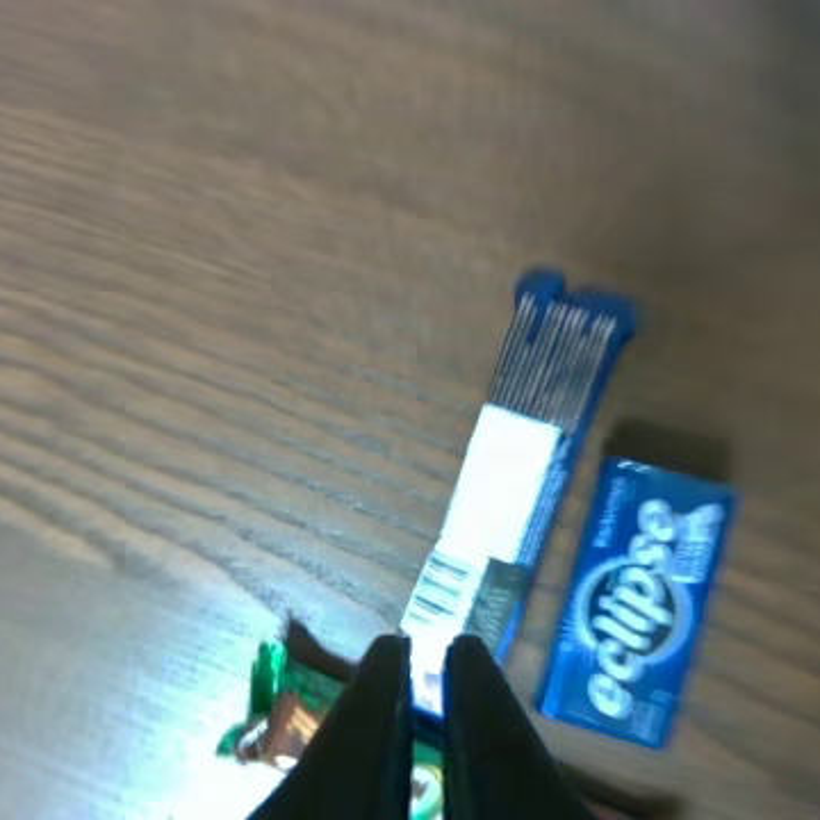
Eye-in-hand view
1. Suppose I rotate this shot 90° counterclockwise to make it portrait. Will the white-and-blue stick pack at (511, 493) sit higher or lower in the frame than the green-ended bar at (285, 707)?
A. lower
B. higher
B.
2. If things can only be pushed leftward in the camera's view, which of the white-and-blue stick pack at (511, 493) or the green-ended bar at (285, 707) should be pushed to widen the gap between them?
A. the white-and-blue stick pack
B. the green-ended bar
B.
